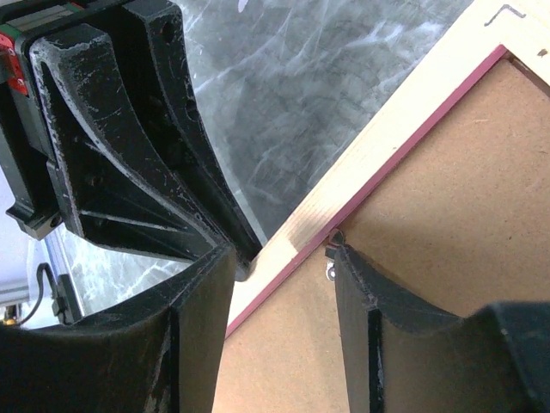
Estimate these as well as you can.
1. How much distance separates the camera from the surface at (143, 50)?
5.6in
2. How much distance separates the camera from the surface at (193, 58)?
9.9in
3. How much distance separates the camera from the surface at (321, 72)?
6.6in
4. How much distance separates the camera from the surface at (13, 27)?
4.5in
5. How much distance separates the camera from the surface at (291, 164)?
7.4in
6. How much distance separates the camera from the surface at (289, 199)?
7.5in
